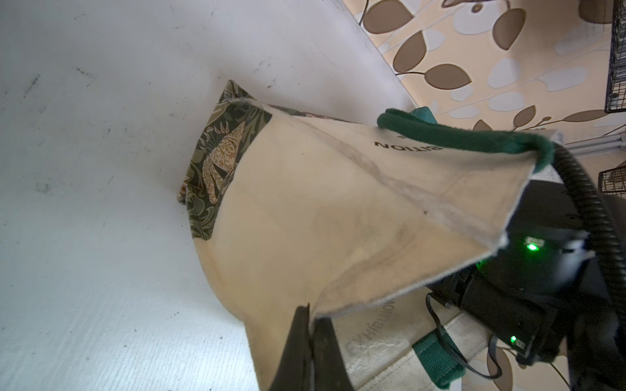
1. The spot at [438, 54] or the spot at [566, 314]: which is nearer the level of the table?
spot at [438, 54]
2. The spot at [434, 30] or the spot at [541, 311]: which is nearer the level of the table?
spot at [434, 30]
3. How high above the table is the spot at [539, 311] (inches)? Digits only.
9.0
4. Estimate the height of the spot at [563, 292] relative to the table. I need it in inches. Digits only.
9.5
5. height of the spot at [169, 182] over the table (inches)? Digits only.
0.0
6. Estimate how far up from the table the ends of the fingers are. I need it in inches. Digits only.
6.9
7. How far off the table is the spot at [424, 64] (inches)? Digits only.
2.0
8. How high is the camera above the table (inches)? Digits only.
10.0
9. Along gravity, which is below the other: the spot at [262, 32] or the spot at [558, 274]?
spot at [262, 32]
